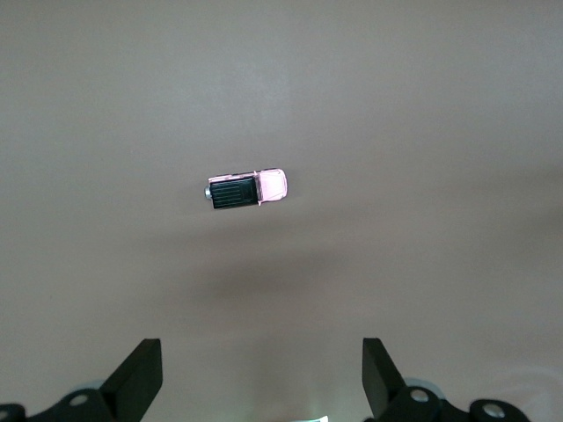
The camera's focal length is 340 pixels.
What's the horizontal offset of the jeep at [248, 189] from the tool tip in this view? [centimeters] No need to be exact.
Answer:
5 left
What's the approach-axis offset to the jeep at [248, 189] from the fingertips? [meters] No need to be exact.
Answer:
0.39
